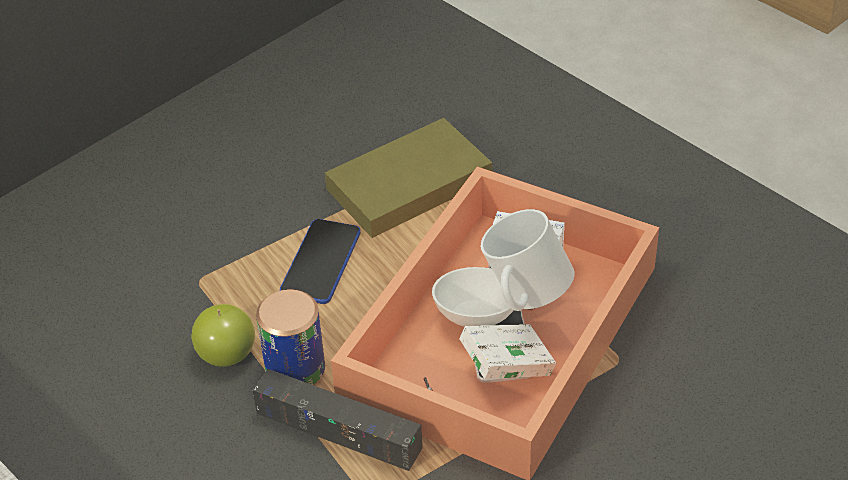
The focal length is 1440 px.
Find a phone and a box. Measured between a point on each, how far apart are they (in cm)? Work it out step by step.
Phone: pixel (321, 259), depth ≈ 191.1 cm
Box: pixel (405, 176), depth ≈ 198.4 cm
Gap in the image plane ≈ 15.8 cm
Depth gap = 198.4 − 191.1 = 7.3 cm
Total distance = √(gap in the image plane² + depth gap²) = √(15.8² + 7.3²) = 17.4 cm
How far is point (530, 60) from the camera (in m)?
2.212
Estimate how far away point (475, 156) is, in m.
2.009
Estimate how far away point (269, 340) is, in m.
1.703
